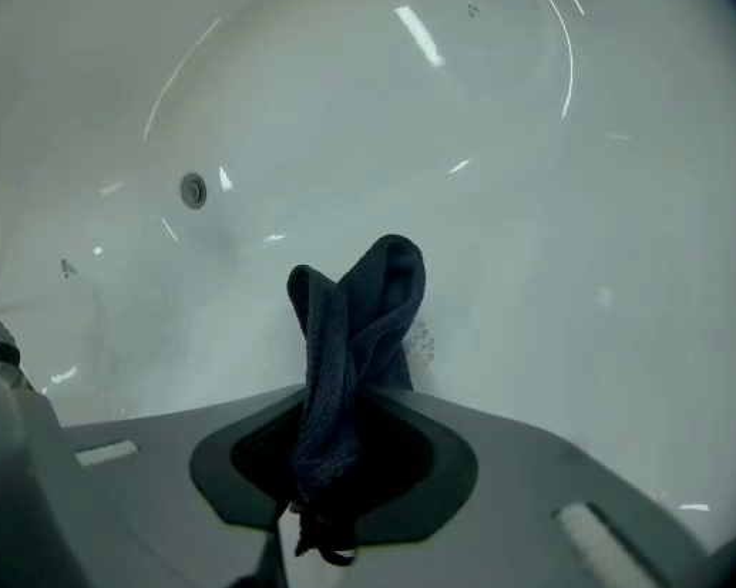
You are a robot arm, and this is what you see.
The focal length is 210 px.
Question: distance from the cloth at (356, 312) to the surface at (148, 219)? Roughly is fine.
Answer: 49 cm.

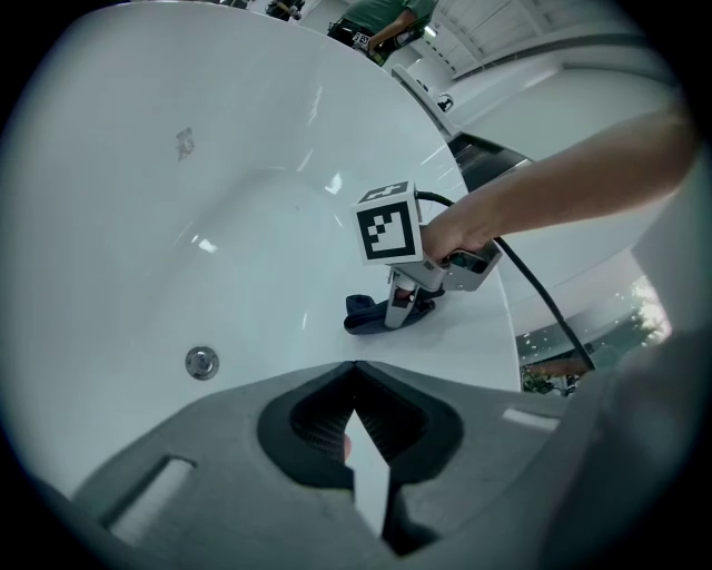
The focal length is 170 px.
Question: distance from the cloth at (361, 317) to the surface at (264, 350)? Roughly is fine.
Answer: 24 cm.

